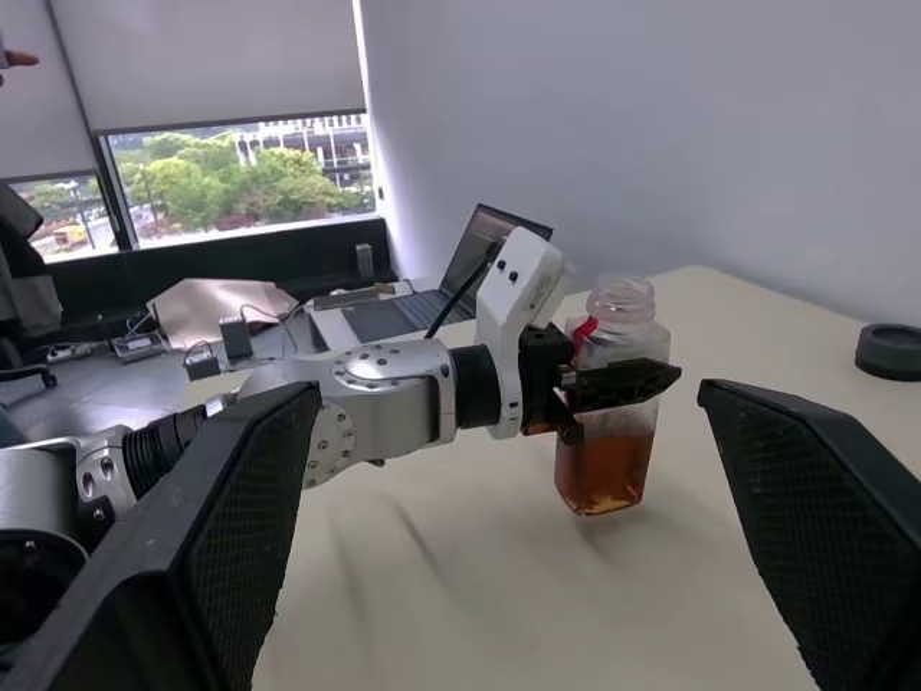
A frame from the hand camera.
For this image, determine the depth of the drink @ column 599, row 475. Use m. 0.351 m.
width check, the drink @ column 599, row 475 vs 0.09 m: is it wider No.
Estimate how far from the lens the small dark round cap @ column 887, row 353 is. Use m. 0.525 m.
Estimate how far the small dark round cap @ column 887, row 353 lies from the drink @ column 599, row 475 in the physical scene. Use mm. 364 mm.
